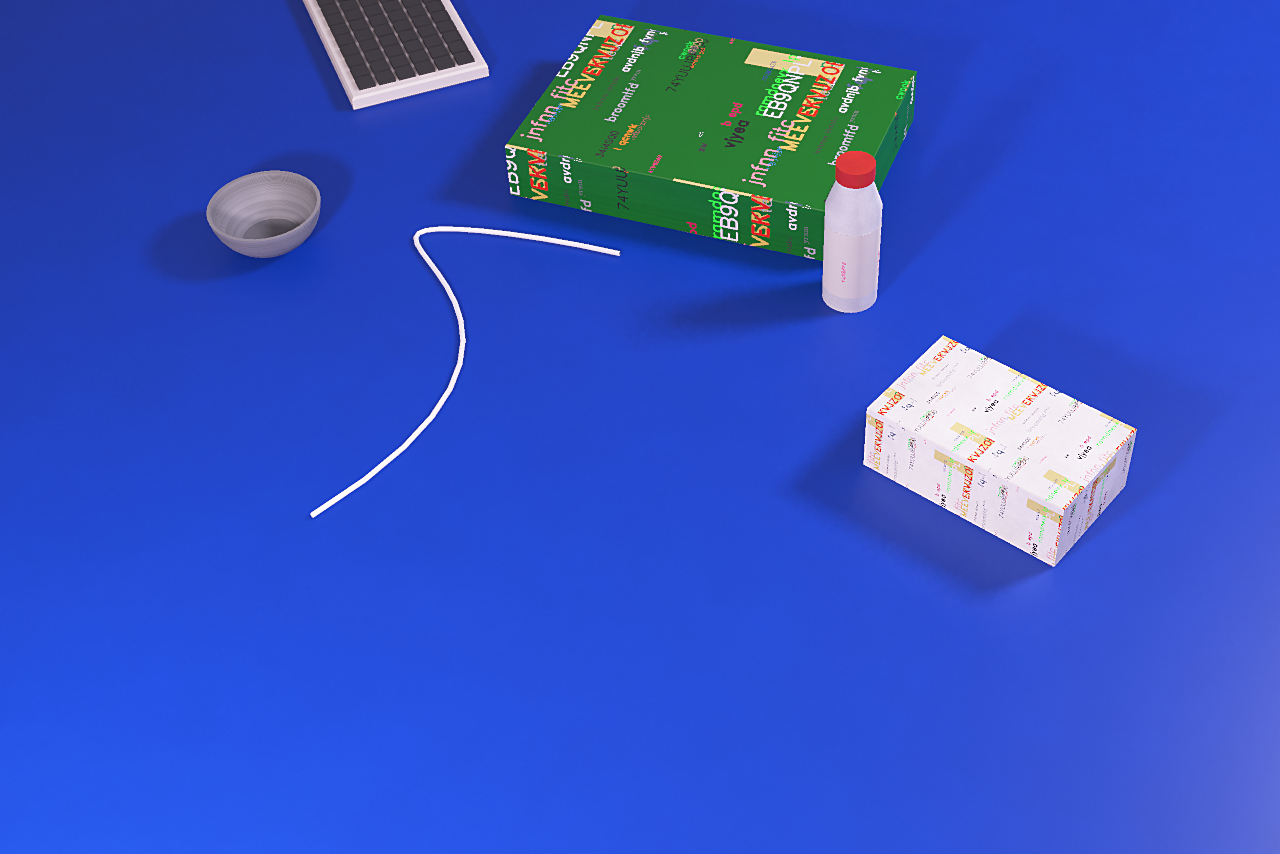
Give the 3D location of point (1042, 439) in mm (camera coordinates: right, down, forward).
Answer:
(277, 9, 1256)

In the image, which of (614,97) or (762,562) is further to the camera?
(614,97)

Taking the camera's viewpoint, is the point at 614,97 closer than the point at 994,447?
No

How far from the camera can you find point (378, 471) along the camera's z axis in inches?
52.88

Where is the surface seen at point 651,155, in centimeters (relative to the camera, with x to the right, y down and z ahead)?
(1.0, -22.6, 151.5)

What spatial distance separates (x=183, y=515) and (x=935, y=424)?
544mm

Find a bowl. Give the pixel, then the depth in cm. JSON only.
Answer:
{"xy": [265, 213], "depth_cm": 155.7}

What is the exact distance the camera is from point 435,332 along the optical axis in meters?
1.451

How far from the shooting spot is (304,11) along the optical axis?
1794 millimetres

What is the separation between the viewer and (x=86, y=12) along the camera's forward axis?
5.941ft

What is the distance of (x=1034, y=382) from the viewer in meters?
1.296

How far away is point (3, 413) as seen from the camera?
4.618 feet

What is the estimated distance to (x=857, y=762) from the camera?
3.763 feet

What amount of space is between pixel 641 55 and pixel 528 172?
16.7 cm

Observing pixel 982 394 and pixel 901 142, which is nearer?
pixel 982 394

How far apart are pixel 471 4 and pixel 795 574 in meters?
0.790

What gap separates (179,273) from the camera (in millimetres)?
1518

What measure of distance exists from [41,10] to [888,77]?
0.854m
